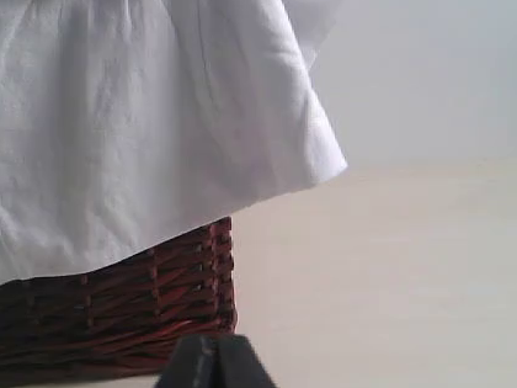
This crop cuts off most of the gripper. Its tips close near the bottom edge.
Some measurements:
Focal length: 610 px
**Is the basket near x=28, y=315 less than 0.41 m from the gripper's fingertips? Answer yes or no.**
yes

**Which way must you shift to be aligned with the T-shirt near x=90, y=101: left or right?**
left

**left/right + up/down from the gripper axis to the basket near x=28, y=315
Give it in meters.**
left 0.118 m, down 0.131 m

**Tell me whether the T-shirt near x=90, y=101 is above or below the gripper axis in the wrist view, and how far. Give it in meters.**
up 0.016 m

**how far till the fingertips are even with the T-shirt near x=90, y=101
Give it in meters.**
0.223 m

